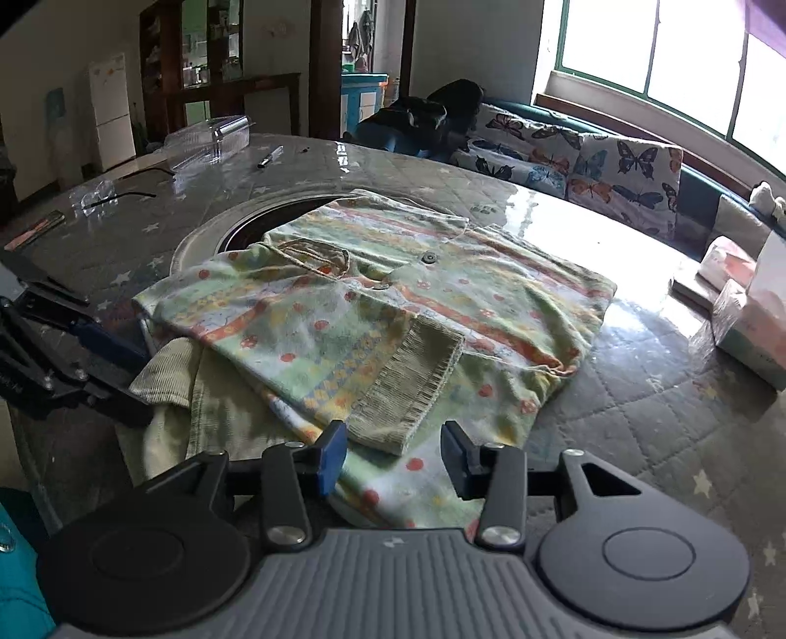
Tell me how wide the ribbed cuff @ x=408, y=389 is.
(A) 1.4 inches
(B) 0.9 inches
(A) 1.4 inches
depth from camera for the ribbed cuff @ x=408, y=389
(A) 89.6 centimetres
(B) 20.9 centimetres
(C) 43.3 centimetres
(B) 20.9 centimetres
